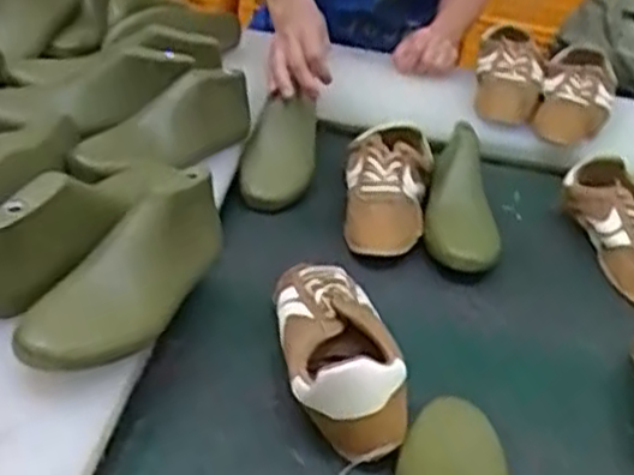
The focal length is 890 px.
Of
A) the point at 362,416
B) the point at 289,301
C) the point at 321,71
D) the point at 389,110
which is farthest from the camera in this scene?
the point at 389,110

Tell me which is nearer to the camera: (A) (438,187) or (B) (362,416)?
(B) (362,416)

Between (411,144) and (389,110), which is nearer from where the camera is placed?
(411,144)

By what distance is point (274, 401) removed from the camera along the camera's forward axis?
2.450 ft

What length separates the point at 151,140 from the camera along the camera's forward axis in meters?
0.953

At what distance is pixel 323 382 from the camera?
0.673 m

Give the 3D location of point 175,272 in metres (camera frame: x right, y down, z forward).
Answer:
(-0.121, 0.030, 0.759)

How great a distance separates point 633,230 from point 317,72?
424 millimetres

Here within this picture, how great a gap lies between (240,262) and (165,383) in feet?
0.716

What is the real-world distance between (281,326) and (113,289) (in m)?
0.159

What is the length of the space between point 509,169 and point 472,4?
1.519ft

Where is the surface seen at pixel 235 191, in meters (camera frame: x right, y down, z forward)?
(-0.093, -0.053, 1.021)

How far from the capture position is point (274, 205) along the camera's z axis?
3.359 ft

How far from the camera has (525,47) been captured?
135.3 cm

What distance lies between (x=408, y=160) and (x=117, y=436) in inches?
19.89

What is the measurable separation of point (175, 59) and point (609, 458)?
2.093ft

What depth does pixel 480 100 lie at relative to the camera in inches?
49.48

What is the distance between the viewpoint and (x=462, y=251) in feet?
3.155

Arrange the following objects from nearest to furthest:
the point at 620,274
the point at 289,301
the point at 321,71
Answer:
the point at 289,301 → the point at 620,274 → the point at 321,71

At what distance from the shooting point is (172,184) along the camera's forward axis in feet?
2.490

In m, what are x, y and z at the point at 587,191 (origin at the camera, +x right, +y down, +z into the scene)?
(0.325, -0.055, 1.086)

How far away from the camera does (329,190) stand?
1030 mm

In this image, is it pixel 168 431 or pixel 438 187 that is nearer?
pixel 168 431
